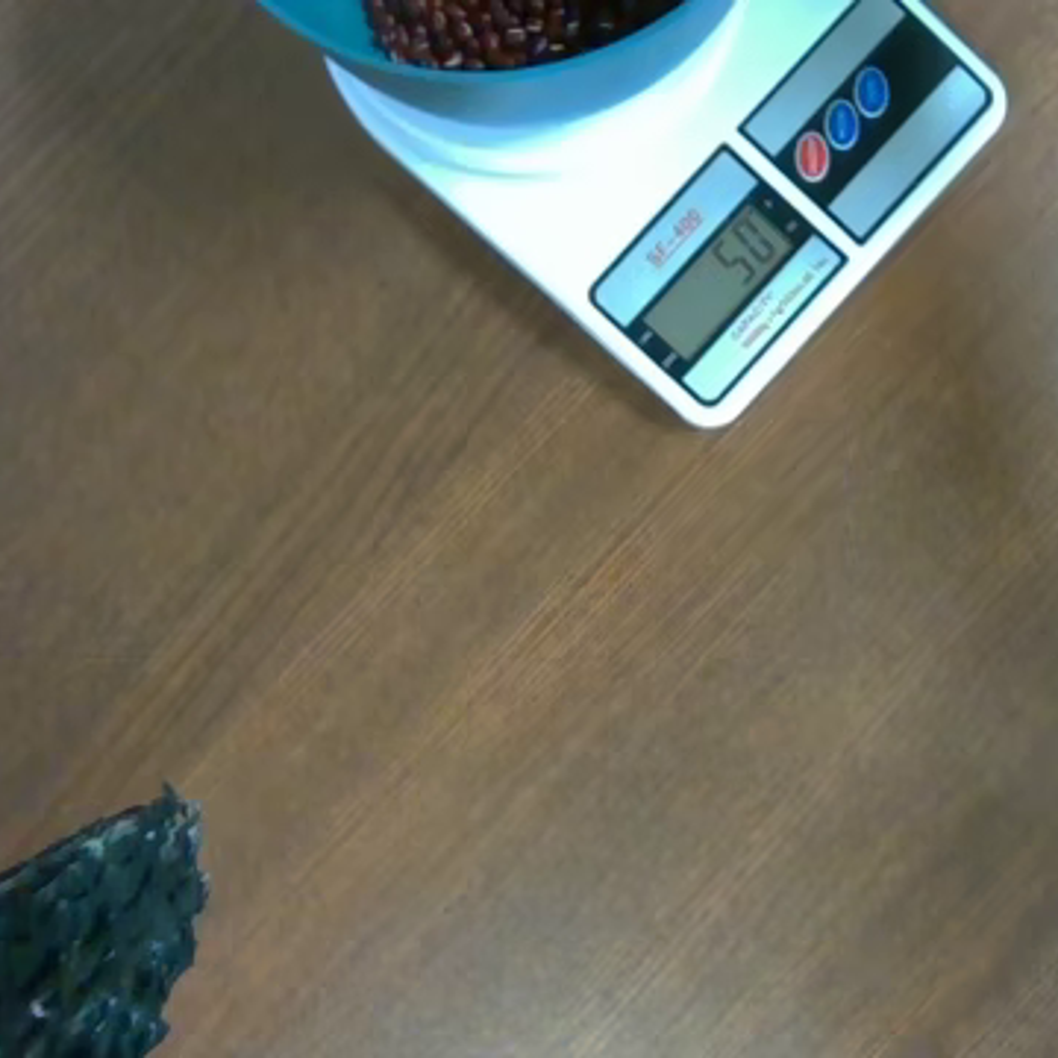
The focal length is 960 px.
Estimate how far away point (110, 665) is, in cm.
32.9
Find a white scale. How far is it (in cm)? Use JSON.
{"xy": [697, 210], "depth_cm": 30.9}
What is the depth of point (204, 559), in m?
0.330
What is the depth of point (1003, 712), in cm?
31.6
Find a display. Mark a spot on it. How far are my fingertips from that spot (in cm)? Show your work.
Where the fingertips would meet: pixel (648, 869), depth ≈ 9.5 cm
Display: pixel (745, 260), depth ≈ 31.1 cm
Ahead = object depth - fingertip depth = 31.1 - 9.5 = 21.6 cm
Right of the fingertips ≈ 2.9 cm
Down from the fingertips ≈ -12.2 cm
Total distance = √(ahead² + right² + down²) = √(21.6² + 2.9² + (-12.2)²) = 25.0 cm
